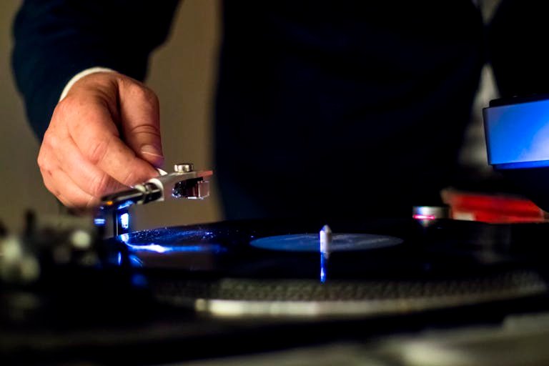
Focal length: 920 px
Q: The chrome tonearm — depth? In cm, please.
A: about 57.6 cm
